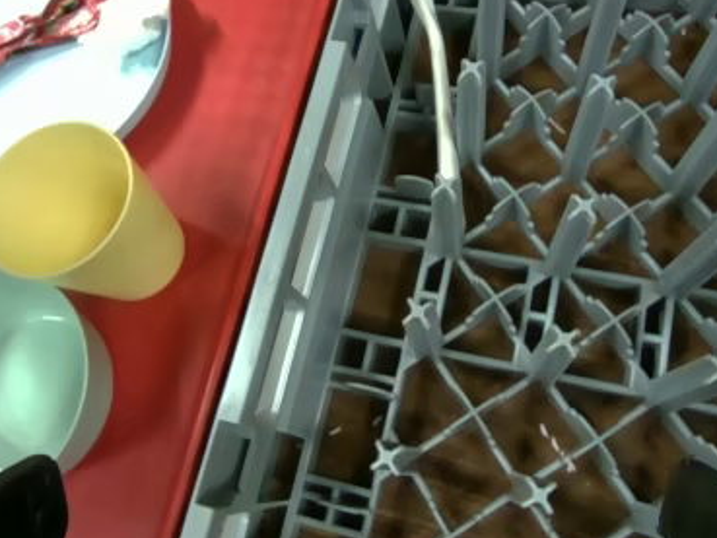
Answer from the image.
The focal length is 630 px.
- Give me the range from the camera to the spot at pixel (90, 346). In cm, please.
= 30.8
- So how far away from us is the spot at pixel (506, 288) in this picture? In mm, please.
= 305
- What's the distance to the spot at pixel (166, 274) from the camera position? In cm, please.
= 33.7
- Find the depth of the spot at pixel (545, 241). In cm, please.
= 31.2
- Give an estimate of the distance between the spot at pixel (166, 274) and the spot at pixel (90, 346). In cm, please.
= 5.4
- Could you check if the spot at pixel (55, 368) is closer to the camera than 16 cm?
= No.
